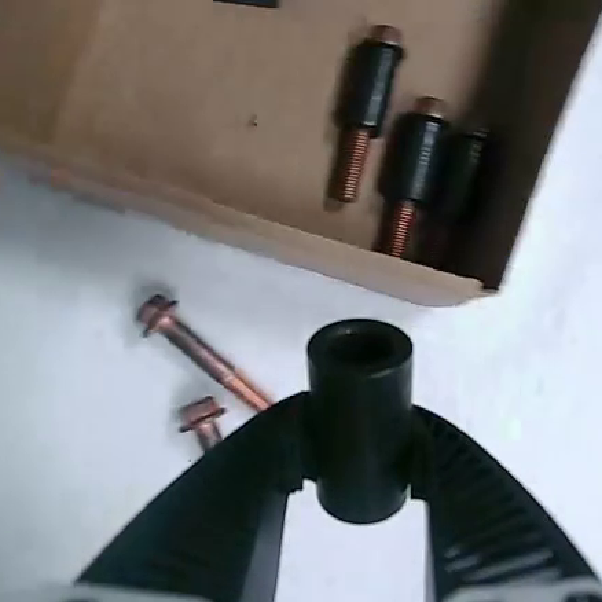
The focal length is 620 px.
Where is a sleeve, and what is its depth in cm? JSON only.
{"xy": [362, 400], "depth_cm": 11.6}
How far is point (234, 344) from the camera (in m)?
0.263
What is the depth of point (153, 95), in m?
0.260
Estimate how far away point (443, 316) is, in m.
0.275
